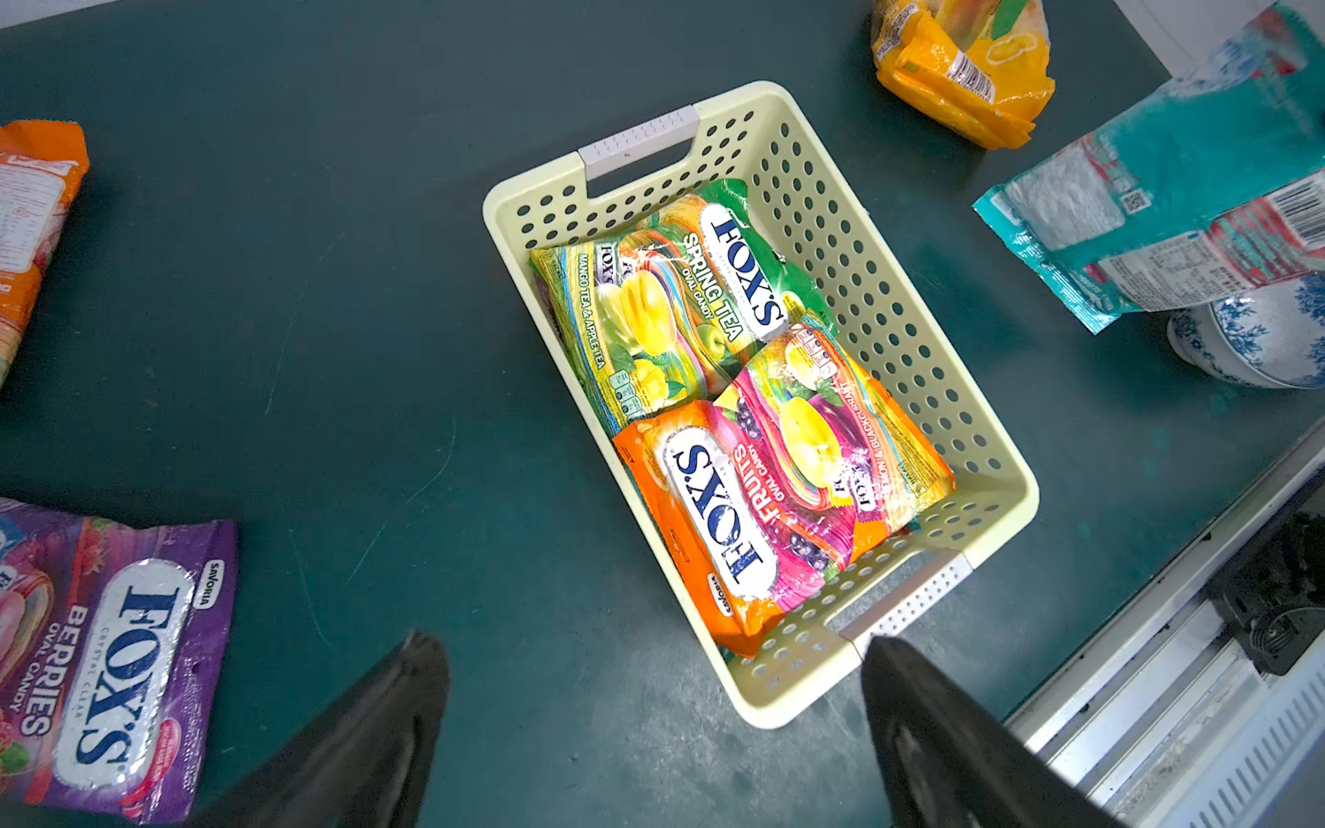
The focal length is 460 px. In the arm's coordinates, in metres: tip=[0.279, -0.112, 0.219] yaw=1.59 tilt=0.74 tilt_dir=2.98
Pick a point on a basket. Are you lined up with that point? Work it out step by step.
Basket: at (752, 139)
Spot straight below the gripper: (604, 575)
Error right in the picture ~ 0.094 m
Error up in the picture ~ 0.269 m
Picture right, in the arm's axes = (cos(yaw), sin(yaw)) = (cos(1.59), sin(1.59)) = (-0.019, 1.000)
Picture up, in the arm's axes = (-sin(yaw), cos(yaw)) = (-1.000, -0.019)
Move = error right * picture right + error up * picture up = 0.094 * (-0.019, 1.000) + 0.269 * (-1.000, -0.019) = (-0.271, 0.089) m
New position = tip + move = (0.279, -0.112) + (-0.271, 0.089) = (0.008, -0.023) m
Length of the move = sqrt((-0.271)**2 + 0.089**2) = 0.285 m
Lined up (within 0.02 m)? 0.285 >= 0.02, so no
